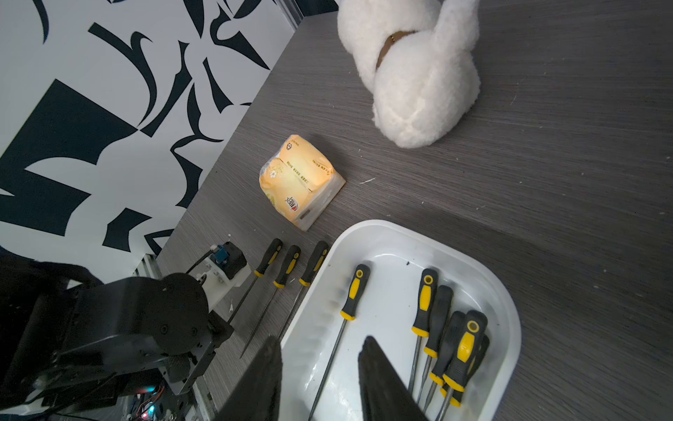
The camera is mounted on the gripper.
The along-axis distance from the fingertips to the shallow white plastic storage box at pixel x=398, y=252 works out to 159 mm.
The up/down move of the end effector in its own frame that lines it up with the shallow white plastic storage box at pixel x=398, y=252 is 70 mm down.
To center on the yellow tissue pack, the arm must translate left.
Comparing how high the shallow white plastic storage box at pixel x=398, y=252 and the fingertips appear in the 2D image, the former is higher.
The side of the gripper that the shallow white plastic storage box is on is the right.
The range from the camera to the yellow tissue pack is 352 mm.
